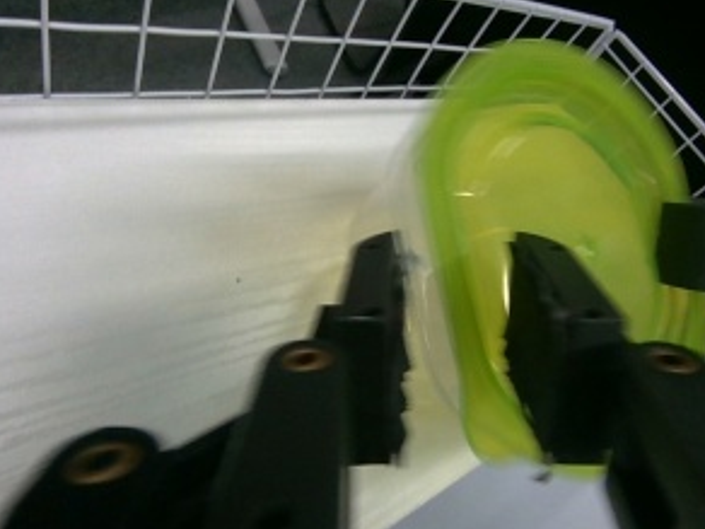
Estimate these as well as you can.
**Estimate, in the real 3D scene, the distance from the tub at (573,153) to the white floor panel at (117,240). Answer in centimetres.**
13.7

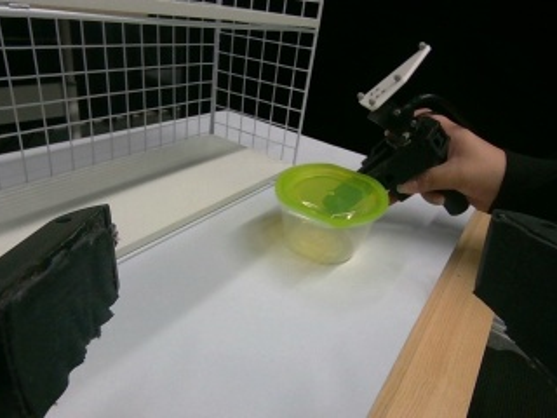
**Estimate, in the real 3D scene, the distance from the spot at (315,349) to the spot at (169,277). Answer in centimetres.**
13.1

